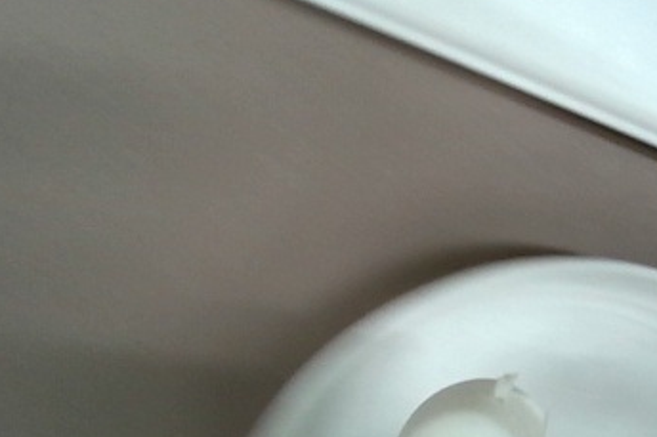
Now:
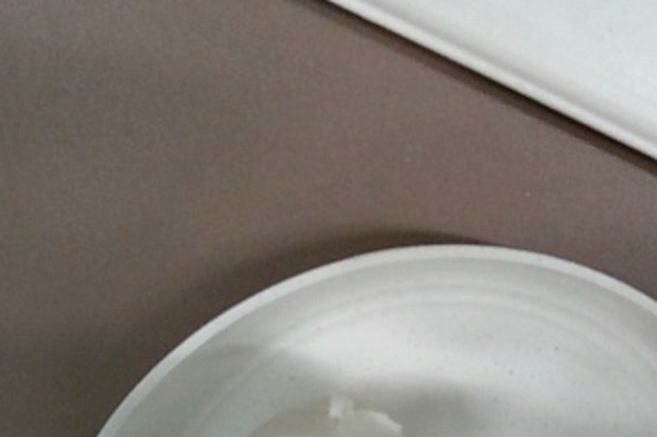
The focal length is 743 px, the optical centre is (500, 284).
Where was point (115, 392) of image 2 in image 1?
[253, 401]
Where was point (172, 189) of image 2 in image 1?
[299, 222]
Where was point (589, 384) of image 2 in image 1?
out of view
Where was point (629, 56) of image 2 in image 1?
out of view
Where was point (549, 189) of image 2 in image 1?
[623, 203]
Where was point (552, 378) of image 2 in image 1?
[632, 368]
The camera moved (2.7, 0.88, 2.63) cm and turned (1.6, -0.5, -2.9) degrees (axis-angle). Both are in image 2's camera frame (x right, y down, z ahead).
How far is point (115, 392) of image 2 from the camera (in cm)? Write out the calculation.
Match in image 1: (253, 401)
Lens distortion: small
Corrected for the turn = (253, 401) rotated by (-1.6, 0.5, 2.9) degrees = (253, 409)
Shift in x = 253 - 115 = 138 px
Pixels from centre = 253 - 500 = -247 px
Depth = (focal length × move right - pixels from centre × move ahead) / shift = (743 × 2.7 - (-247) × 2.63) / 138 = (2006.1 - (-649.61)) / 138 = 2655.71 / 138 = 19.2 cm
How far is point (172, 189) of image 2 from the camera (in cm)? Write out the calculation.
Match in image 1: (299, 222)
Lens distortion: small
Corrected for the turn = (299, 222) rotated by (-1.6, 0.5, 2.9) degrees = (309, 233)
Shift in x = 309 - 172 = 137 px
Pixels from centre = 309 - 500 = -191 px
Depth = (focal length × move right - pixels from centre × move ahead) / shift = (743 × 2.7 - (-191) × 2.63) / 137 = (2006.1 - (-502.33)) / 137 = 2508.43 / 137 = 18.3 cm
